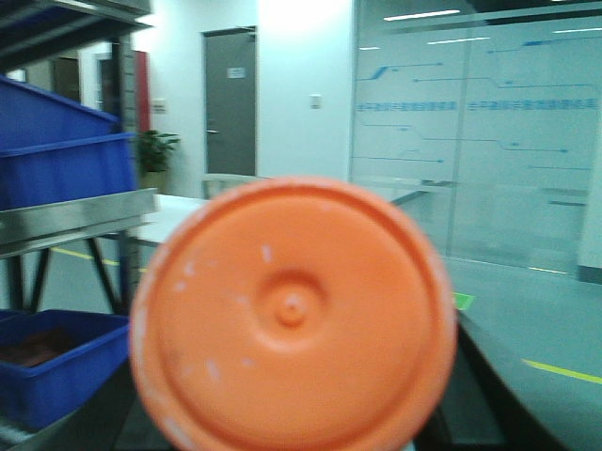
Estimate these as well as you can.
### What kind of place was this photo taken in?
An indoor workspace or lab with glass partitions

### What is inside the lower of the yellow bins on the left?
The bins are blue, not yellow; something brownish is inside.

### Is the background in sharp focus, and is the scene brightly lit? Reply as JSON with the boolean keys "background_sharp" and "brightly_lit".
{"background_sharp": false, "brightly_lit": true}

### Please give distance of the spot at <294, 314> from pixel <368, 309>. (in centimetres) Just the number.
1.2

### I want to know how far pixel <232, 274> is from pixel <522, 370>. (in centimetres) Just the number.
5.4

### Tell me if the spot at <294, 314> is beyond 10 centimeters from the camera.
No.

